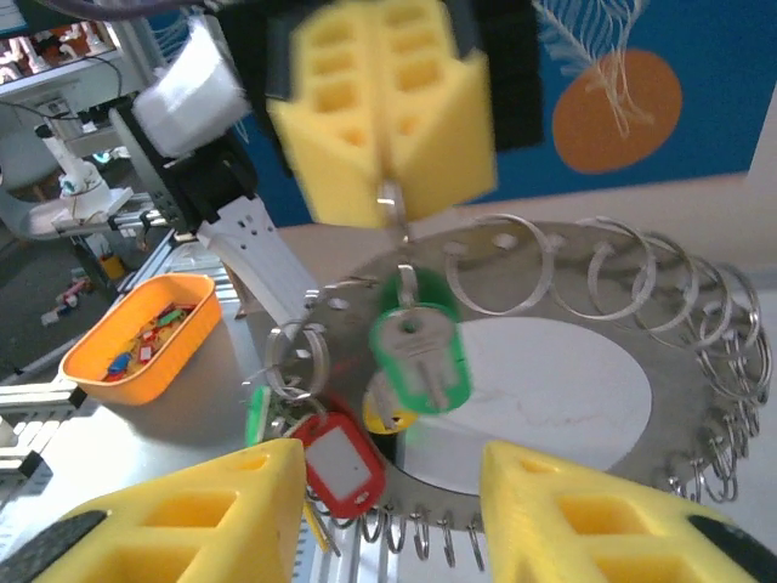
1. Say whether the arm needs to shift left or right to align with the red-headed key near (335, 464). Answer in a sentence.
From the hand's current position, the red-headed key near (335, 464) is to the left.
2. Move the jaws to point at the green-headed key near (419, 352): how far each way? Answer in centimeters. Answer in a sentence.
The horizontal and vertical correction to target the green-headed key near (419, 352) is 0.6 centimetres to the right and 1.0 centimetres up.
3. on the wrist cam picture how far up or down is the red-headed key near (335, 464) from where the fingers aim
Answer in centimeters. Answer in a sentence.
The end-effector-frame vertical offset from the gripper line to the red-headed key near (335, 464) comes out to 4.0 centimetres down.
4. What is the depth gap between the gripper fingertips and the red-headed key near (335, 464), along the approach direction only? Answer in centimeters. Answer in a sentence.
The remaining forward travel before the fingers are even with the red-headed key near (335, 464) is 3.7 centimetres.
